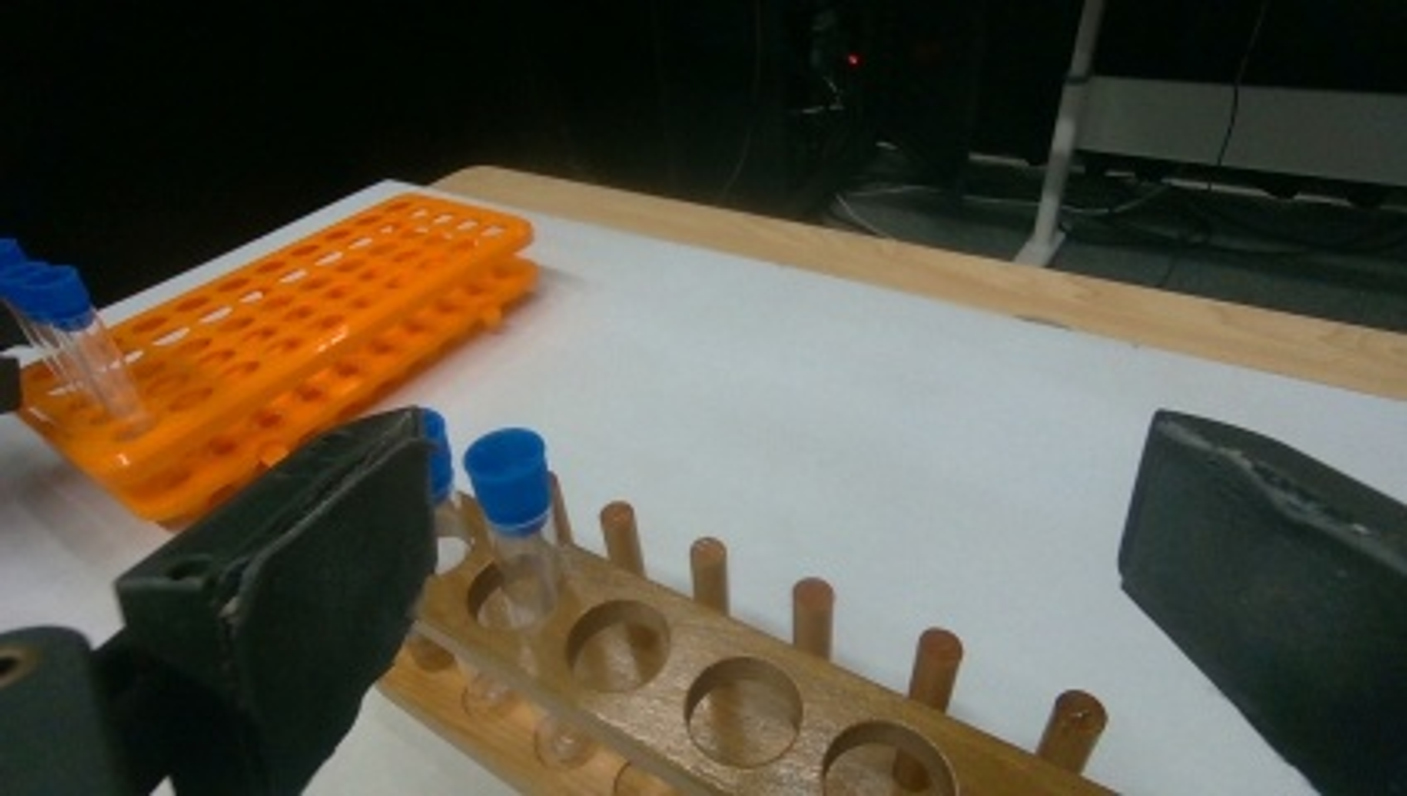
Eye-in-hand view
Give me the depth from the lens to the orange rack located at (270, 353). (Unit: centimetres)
Roughly 33.9 cm from the viewpoint.
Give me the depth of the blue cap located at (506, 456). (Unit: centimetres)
Roughly 14.7 cm from the viewpoint.
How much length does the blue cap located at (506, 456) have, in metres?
0.021 m end to end.
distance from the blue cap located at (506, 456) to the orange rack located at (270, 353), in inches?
approx 10.0 in
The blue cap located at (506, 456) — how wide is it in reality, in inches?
Around 0.6 in across.
